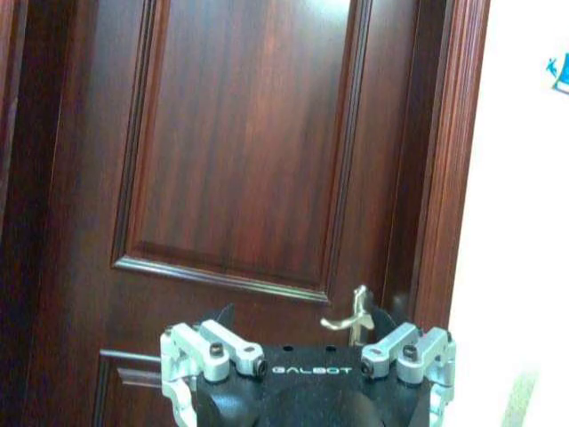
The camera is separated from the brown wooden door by 22.5 inches.
